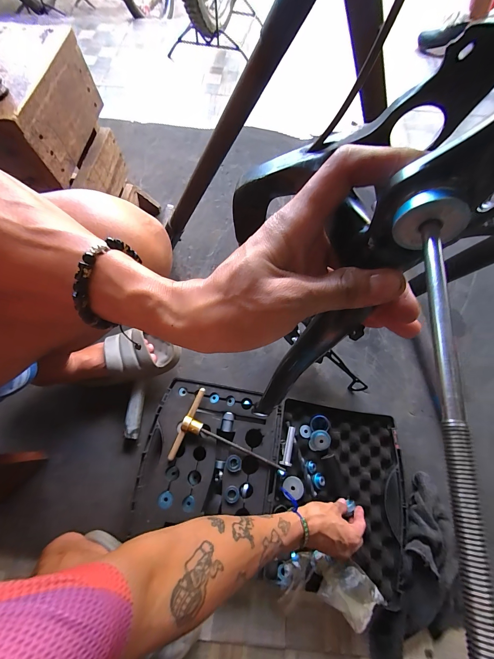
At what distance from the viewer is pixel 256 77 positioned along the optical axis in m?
0.417

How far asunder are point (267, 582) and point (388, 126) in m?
0.676

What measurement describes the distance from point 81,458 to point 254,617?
0.459 metres

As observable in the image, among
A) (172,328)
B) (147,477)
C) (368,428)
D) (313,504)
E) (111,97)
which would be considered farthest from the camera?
(111,97)

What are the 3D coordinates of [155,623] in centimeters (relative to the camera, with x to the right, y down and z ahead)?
(-7.7, 24.5, 23.4)

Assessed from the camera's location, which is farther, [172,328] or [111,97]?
[111,97]

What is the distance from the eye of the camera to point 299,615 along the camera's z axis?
518mm

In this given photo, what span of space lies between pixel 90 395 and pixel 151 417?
151 mm

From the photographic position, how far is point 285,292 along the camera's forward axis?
0.494ft

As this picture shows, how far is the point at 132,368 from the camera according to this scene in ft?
2.001

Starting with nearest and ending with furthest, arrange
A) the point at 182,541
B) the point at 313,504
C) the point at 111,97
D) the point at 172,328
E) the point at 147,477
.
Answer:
the point at 172,328
the point at 182,541
the point at 313,504
the point at 147,477
the point at 111,97

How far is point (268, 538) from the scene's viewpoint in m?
0.370

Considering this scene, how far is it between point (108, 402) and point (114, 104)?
1.240 meters

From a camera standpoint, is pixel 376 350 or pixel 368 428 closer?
pixel 368 428

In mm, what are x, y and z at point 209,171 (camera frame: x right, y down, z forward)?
(-75, -317, 563)

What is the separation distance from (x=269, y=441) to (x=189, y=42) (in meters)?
1.561

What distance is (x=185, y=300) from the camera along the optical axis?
0.174 m

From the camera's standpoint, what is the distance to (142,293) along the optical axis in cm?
17.7

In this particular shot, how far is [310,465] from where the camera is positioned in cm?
59.0

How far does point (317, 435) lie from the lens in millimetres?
593

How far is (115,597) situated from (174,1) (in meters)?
2.350

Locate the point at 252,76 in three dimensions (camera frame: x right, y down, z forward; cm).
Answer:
(0.7, -37.7, 41.8)

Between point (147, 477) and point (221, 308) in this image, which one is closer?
point (221, 308)
